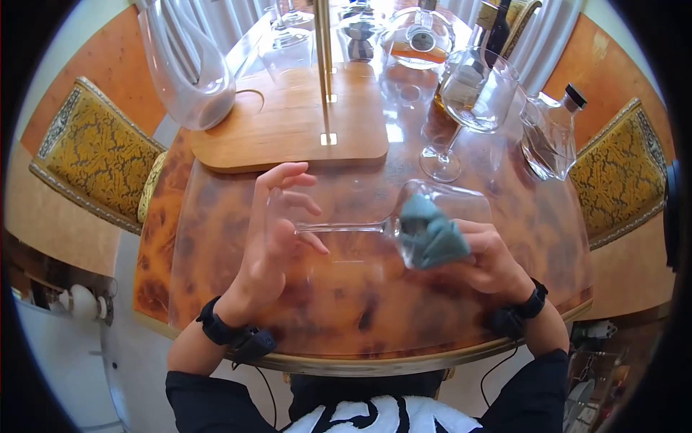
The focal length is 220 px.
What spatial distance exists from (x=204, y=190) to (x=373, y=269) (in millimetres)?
322

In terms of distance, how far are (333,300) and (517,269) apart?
0.795 feet

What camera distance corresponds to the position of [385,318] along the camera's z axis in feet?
0.875

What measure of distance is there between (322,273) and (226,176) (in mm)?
242

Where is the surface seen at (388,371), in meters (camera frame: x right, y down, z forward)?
(0.086, 0.292, 0.339)

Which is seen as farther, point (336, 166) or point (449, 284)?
point (336, 166)

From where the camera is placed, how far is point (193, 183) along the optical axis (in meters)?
0.355

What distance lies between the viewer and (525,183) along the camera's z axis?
32.6 centimetres

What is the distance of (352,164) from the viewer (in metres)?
0.348

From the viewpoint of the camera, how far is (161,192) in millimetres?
352

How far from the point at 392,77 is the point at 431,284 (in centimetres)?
48.5

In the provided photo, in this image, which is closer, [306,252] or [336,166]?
[306,252]

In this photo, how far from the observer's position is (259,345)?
0.716ft

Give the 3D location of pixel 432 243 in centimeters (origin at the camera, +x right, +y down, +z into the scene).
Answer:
(7.5, 2.3, 17.6)

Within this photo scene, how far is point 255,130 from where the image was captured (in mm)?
356

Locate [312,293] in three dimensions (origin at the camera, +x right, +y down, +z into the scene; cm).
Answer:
(-4.1, 10.5, 28.6)

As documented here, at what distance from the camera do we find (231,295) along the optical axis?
206 millimetres

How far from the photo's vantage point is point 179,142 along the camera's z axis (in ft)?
1.290

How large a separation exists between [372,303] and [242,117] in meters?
0.400

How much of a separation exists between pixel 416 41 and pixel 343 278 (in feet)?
1.700
